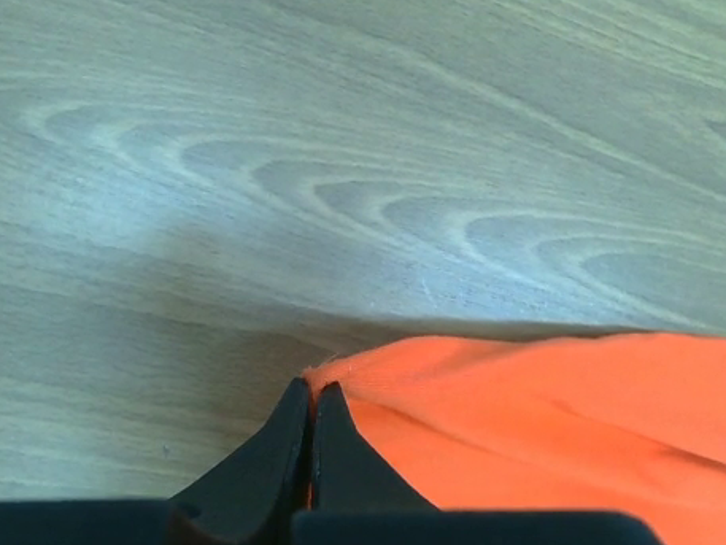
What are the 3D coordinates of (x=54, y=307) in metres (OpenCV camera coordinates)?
(-0.106, 0.012, 0.208)

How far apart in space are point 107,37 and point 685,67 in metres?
0.239

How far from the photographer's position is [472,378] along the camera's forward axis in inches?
9.57

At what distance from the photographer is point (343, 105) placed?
237mm

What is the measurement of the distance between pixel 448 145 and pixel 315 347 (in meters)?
0.095

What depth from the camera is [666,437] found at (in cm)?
27.5

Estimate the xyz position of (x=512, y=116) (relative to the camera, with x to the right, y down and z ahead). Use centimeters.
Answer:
(6.0, -6.3, 25.8)

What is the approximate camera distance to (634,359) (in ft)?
0.894

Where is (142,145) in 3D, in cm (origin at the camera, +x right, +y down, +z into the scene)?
(-7.7, -4.4, 21.6)

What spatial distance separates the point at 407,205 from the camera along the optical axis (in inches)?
9.67

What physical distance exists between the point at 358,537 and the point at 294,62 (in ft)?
0.722

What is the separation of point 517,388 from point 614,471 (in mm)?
64

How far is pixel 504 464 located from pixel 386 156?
13.4cm

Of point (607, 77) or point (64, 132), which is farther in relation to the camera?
point (607, 77)

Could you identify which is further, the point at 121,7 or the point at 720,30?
the point at 720,30

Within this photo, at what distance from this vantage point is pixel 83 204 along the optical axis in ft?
0.691

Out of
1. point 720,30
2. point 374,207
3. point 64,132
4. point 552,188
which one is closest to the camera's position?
point 64,132

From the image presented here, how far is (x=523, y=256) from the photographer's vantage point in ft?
0.859

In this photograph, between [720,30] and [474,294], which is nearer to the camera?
[474,294]

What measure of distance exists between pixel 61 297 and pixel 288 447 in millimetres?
146

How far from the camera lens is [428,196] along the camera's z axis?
0.814 feet

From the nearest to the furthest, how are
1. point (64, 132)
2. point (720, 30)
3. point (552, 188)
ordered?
point (64, 132) < point (552, 188) < point (720, 30)

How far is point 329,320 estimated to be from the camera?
237 mm
